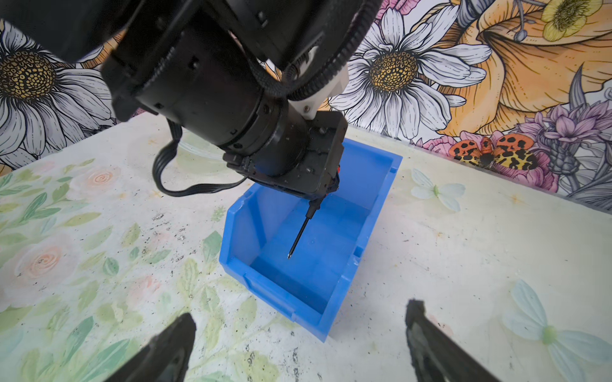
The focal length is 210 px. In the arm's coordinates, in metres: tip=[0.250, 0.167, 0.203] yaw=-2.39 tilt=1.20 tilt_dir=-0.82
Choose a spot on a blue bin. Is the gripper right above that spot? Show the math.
Blue bin: at (302, 285)
Going straight down, the gripper lands at: (298, 372)
Gap right in the image ~ 0.007 m
Gap up in the image ~ 0.092 m
Image right, in the arm's axes = (cos(yaw), sin(yaw)) = (cos(-2.39), sin(-2.39)) = (-0.731, -0.683)
Image up, in the arm's axes = (-sin(yaw), cos(yaw)) = (0.683, -0.731)
Move = gap right * image right + gap up * image up = 0.007 * (-0.731, -0.683) + 0.092 * (0.683, -0.731) = (0.058, -0.072) m
New position = tip + move = (0.250, 0.167) + (0.058, -0.072) = (0.308, 0.095) m
Distance to move = sqrt(0.058**2 + (-0.072)**2) = 0.092 m
Lined up (within 0.02 m)? 0.092 >= 0.02, so no
